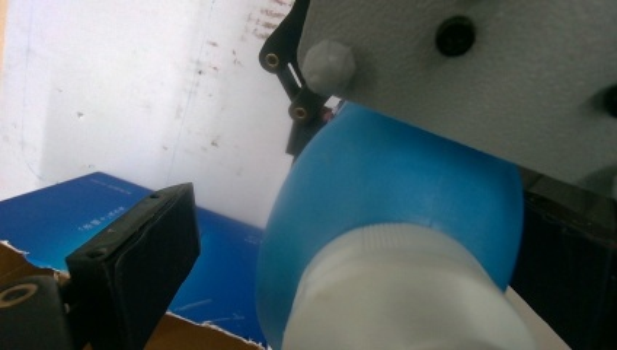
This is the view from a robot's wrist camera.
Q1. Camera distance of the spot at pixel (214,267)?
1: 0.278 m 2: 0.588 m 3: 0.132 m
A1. 1

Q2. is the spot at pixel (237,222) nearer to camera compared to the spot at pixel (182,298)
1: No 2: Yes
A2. 1

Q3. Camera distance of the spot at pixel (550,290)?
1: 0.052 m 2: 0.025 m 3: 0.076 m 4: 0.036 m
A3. 3

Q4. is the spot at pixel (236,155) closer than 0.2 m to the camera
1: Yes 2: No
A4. 2

